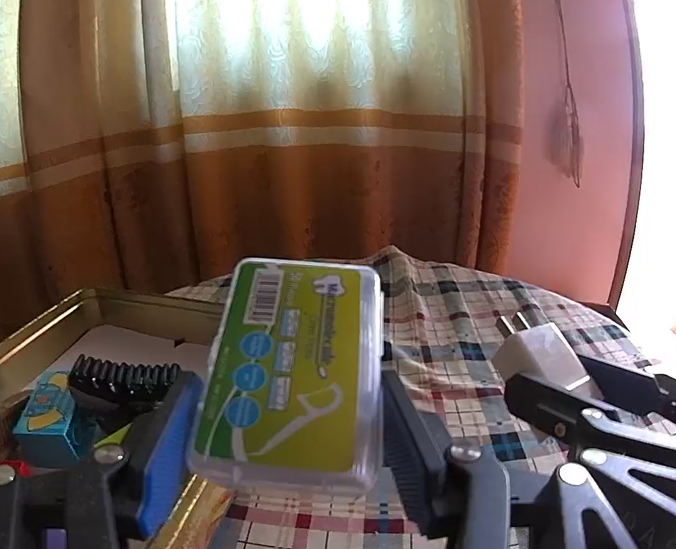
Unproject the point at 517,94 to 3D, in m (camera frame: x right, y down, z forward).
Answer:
(0.324, -0.310, 0.566)

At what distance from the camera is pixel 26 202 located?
611 mm

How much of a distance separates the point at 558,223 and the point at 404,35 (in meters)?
0.568

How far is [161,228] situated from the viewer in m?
0.683

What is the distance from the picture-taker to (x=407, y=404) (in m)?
0.098

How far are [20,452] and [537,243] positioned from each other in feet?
3.260

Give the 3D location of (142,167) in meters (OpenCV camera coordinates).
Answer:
(-0.368, -0.209, 0.644)

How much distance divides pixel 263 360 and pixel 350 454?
3.7 centimetres

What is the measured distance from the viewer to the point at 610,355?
275mm

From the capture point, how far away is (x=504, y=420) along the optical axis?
0.235 metres

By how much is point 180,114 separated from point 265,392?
0.643m

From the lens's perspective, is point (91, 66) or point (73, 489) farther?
point (91, 66)

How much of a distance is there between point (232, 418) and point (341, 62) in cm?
65.9

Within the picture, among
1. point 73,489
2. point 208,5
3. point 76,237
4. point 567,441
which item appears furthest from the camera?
point 76,237

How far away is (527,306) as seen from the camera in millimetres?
360

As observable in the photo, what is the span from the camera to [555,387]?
12.3 cm

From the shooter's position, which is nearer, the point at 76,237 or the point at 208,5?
the point at 208,5

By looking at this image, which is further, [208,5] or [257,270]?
[208,5]

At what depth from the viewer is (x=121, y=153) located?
0.625 meters

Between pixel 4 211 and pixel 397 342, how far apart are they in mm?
869

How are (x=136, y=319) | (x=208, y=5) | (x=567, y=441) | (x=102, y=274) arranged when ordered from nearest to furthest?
(x=567, y=441), (x=136, y=319), (x=208, y=5), (x=102, y=274)

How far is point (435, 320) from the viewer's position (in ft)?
1.172

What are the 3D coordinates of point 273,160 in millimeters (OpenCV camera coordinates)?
(-110, -200, 644)
